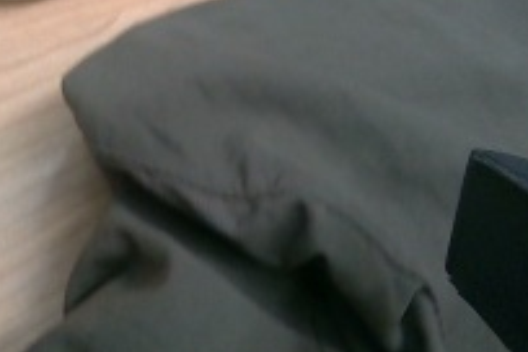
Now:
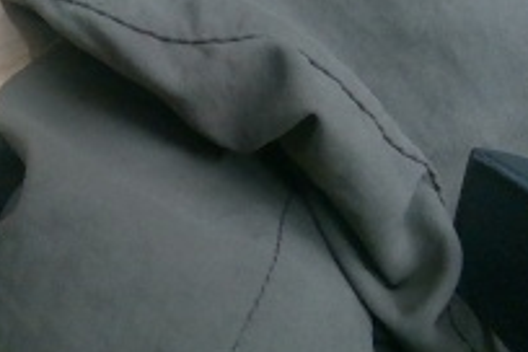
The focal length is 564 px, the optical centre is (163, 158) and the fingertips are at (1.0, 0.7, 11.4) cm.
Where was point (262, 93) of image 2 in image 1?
[292, 237]
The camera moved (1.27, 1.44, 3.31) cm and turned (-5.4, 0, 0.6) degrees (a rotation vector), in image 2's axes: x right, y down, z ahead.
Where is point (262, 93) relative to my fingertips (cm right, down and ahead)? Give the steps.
In image 1: (292, 237)
Lens distortion: small
With the camera's turn undone = (292, 237) rotated by (5.4, 0, -0.6) degrees = (291, 182)
Shift in y = 182 - 93 = 89 px
Pixels from centre = 182 - 158 = 24 px
Depth = (focal length × move down - pixels from centre × move ahead) / shift = (564 × 1.44 - 24 × 3.31) / 89 = (812.16 - 79.44) / 89 = 732.72 / 89 = 8.2 cm
Right of the camera = (x - centre x) × depth / focal length = (262 - 163) × 8.2 / 564 = 1.4 cm
Down from the camera = (y - centre y) × depth / focal length = (93 - 158) × 8.2 / 564 = -0.9 cm
Offset = (right, down, depth) - fingertips = (1.4, -0.9, 8.2) - (1.0, 0.7, 11.4) = (0.4, -1.6, -3.2) cm
Would the fingertips close on that exact spot? no
